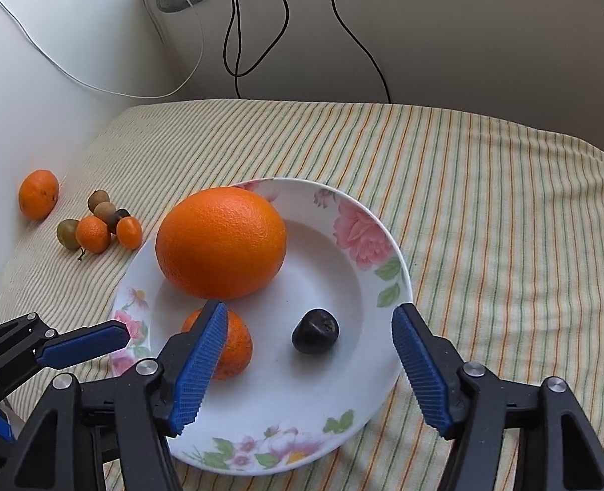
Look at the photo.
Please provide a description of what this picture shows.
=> A robotic gripper with blue pads is positioned over a floral plate holding two orange fruits and a dark object, with several more small round items resting on a striped surface nearby.
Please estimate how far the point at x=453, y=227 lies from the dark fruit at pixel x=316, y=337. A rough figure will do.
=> 12 centimetres
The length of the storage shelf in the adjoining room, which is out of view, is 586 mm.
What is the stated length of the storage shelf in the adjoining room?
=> 586 mm
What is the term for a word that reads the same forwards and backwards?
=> A palindrome
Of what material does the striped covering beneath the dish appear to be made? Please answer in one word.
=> Fabric
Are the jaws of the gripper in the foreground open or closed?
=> They are open.
